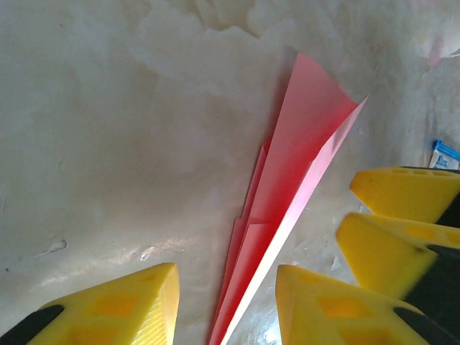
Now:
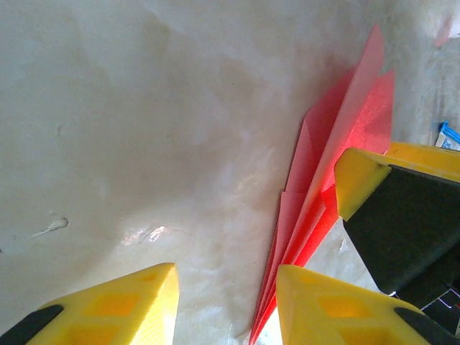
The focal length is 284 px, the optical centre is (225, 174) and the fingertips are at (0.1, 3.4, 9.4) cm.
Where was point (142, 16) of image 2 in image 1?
[133, 66]
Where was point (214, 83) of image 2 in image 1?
[200, 118]
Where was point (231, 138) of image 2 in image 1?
[216, 165]
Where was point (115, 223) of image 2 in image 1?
[109, 244]
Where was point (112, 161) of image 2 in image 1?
[106, 189]
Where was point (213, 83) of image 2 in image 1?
[198, 118]
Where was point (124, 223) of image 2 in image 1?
[117, 244]
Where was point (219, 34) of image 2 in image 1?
[203, 75]
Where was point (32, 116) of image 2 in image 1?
[38, 154]
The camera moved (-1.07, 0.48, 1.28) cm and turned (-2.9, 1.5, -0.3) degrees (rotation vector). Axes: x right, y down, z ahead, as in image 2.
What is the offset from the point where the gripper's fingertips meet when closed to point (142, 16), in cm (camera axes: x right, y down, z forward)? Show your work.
In image 1: (133, 66)
Lens distortion: small
Without the rotation = (133, 66) rotated by (2.9, -1.5, 0.3) degrees = (123, 48)
Disparity in y = 48 - 16 = 32 px
Pixels from centre = 48 - 174 = -126 px
Depth = (focal length * move down - pixels from centre * move ahead) / disparity = (284 * 0.48 - (-126) * 1.28) / 32 = (136.32 - (-161.28)) / 32 = 297.6 / 32 = 9.3 cm
Right of the camera = (x - centre x) * depth / focal length = (142 - 225) * 9.3 / 284 = -2.7 cm
Down from the camera = (y - centre y) * depth / focal length = (16 - 174) * 9.3 / 284 = -5.2 cm
Offset = (right, down, depth) - fingertips = (-2.7, -5.2, 9.3) - (0.1, 3.4, 9.4) = (-2.8, -8.6, -0.1) cm
Between the fingers? no
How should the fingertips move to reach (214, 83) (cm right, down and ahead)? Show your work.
In image 1: (200, 118)
Lens distortion: small
Without the rotation = (200, 118) rotated by (2.9, -1.5, 0.3) degrees = (192, 103)
Disparity in x = 192 - 214 = -22 px
Pixels from centre = 192 - 225 = -33 px
Depth = (focal length * move right - pixels from centre * move ahead) / disparity = (284 * (-1.07) - (-33) * 1.28) / (-22) = (-303.88 - (-42.24)) / (-22) = -261.64 / (-22) = 11.9 cm
Right of the camera = (x - centre x) * depth / focal length = (214 - 225) * 11.9 / 284 = -0.5 cm
Down from the camera = (y - centre y) * depth / focal length = (83 - 174) * 11.9 / 284 = -3.8 cm
Offset = (right, down, depth) - fingertips = (-0.5, -3.8, 11.9) - (0.1, 3.4, 9.4) = (-0.6, -7.2, 2.5) cm
Between the fingers? no
